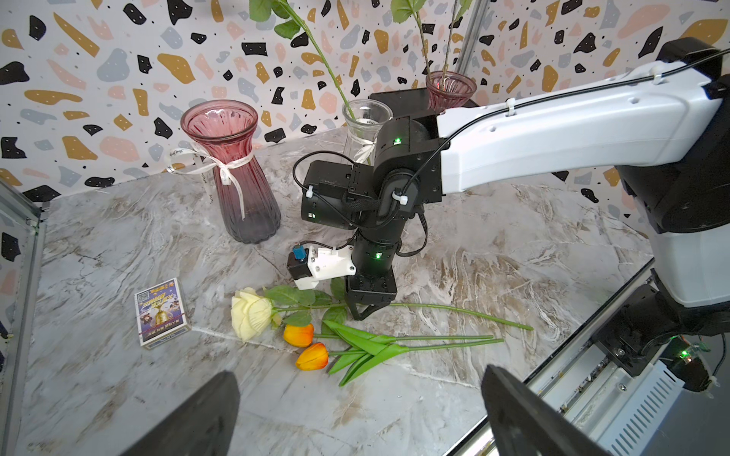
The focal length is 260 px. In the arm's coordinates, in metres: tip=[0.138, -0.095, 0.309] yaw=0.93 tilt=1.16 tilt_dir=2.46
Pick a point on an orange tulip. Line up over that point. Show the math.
Orange tulip: at (313, 360)
Going straight down, the gripper lands at: (341, 441)
Error right in the picture ~ -0.043 m
Error up in the picture ~ 0.083 m
Picture right, in the arm's axes = (cos(yaw), sin(yaw)) = (cos(0.93), sin(0.93)) = (0.598, 0.802)
Picture up, in the arm's axes = (-sin(yaw), cos(yaw)) = (-0.802, 0.598)
Move = error right * picture right + error up * picture up = -0.043 * (0.598, 0.802) + 0.083 * (-0.802, 0.598) = (-0.092, 0.015) m
Target = tip + move = (0.138, -0.095) + (-0.092, 0.015) = (0.046, -0.080) m
Length of the move = sqrt((-0.092)**2 + 0.015**2) = 0.093 m
Already lined up (within 0.02 m)? 0.093 >= 0.02, so no
